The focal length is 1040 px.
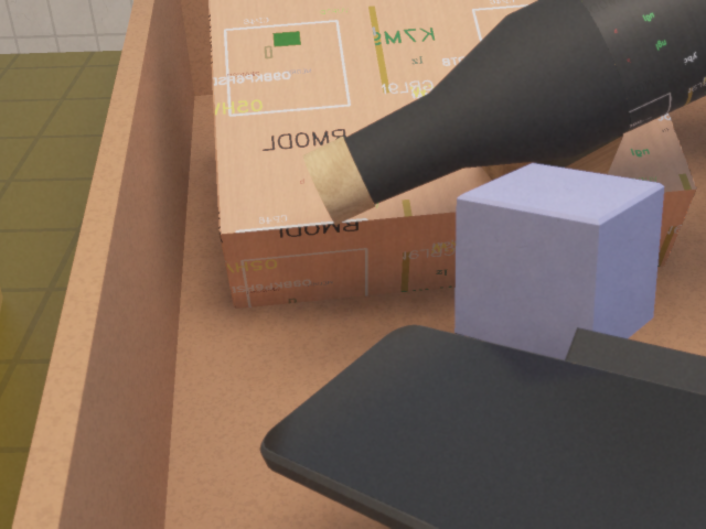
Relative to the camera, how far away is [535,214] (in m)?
0.308

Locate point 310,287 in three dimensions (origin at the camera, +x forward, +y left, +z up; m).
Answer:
(0.488, 0.020, -0.011)

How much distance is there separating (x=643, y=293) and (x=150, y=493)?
179 millimetres

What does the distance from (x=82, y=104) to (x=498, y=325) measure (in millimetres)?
464

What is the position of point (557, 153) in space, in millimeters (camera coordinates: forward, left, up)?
(390, -77, 42)

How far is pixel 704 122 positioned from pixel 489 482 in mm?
441

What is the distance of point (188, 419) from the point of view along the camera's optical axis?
433 millimetres

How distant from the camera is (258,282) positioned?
480mm

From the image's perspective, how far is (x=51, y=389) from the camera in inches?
10.61

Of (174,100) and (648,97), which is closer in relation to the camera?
(648,97)

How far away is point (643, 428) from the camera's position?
0.829 feet

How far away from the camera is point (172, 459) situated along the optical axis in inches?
16.28

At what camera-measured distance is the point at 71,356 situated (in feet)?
0.921

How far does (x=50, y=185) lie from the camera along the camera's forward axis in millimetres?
615

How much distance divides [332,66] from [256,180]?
77 mm

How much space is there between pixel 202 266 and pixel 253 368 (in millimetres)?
90

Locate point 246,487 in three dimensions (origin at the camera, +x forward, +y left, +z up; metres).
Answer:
(0.398, 0.041, -0.085)

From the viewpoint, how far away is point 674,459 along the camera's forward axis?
23.9 centimetres

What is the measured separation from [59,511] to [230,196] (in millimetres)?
240
